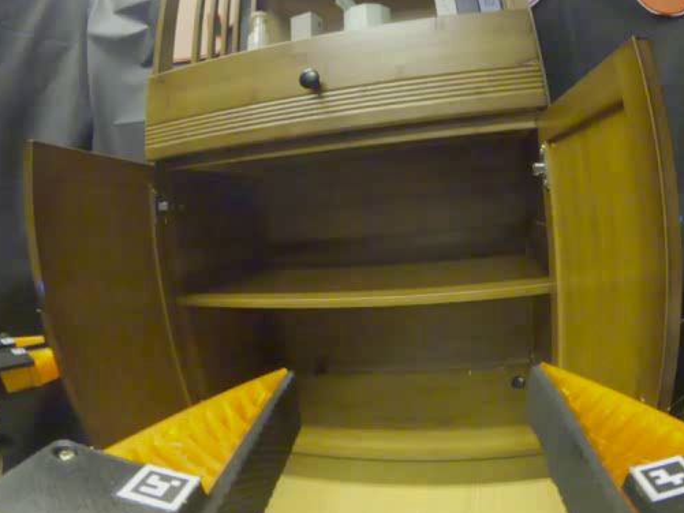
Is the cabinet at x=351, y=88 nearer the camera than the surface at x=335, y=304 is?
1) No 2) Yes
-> 2
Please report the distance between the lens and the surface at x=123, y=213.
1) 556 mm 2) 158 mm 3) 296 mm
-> 1
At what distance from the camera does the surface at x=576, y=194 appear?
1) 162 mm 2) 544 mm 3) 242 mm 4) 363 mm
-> 4
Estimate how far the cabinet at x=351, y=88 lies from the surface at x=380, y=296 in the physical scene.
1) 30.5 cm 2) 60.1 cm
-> 1
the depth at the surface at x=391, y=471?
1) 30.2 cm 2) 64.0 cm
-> 2
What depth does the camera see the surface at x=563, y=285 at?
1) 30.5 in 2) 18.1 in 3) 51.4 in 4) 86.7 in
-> 2
